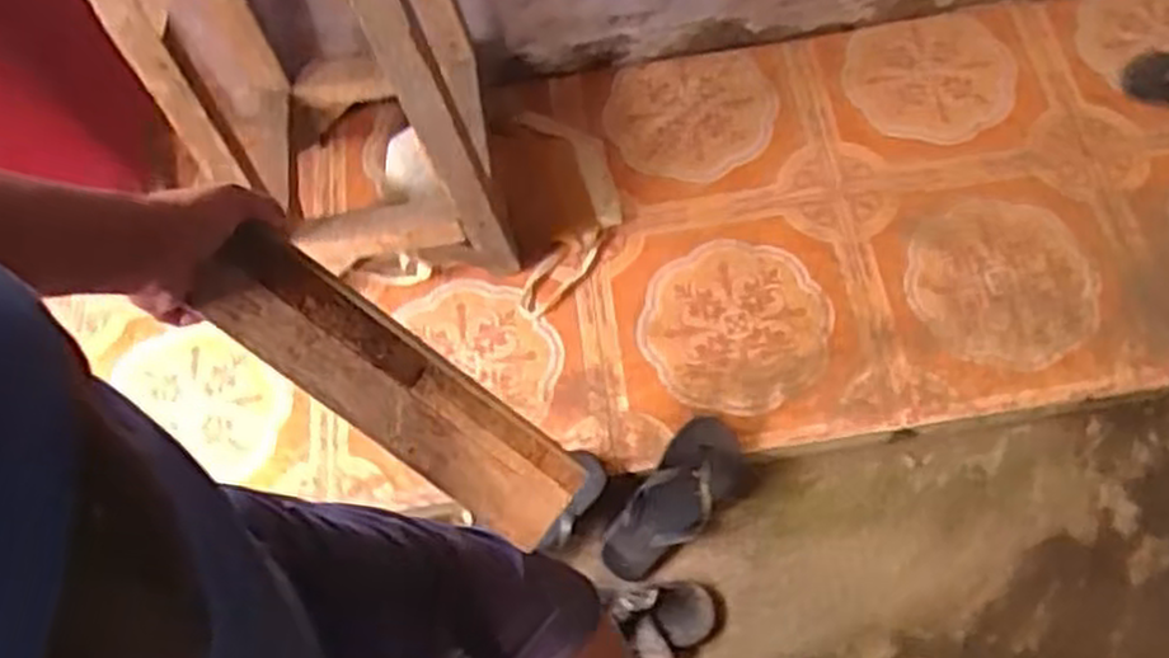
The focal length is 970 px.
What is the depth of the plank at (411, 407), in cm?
69.7
